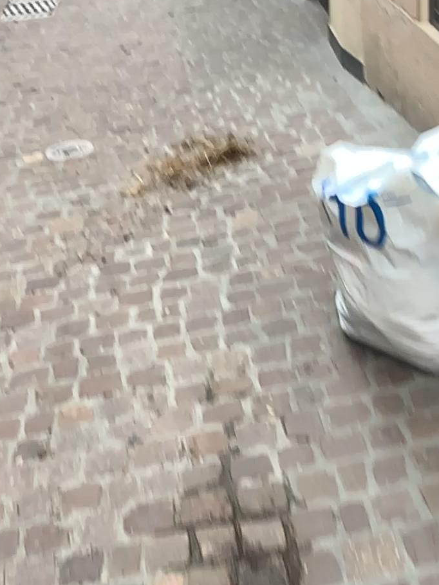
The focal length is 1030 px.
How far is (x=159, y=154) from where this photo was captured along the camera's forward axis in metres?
4.24

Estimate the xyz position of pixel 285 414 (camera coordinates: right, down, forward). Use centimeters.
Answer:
(16, 29, 252)

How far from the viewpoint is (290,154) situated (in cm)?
403

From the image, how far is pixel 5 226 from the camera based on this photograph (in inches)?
151

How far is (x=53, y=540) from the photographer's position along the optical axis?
2258mm

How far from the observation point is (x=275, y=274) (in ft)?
10.3

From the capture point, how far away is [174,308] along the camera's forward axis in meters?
3.06

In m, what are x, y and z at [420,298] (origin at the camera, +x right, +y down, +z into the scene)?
(0.44, 0.01, 2.28)

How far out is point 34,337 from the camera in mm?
3044

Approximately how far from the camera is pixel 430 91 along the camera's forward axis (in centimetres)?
370

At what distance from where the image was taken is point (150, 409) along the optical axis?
2.63 meters
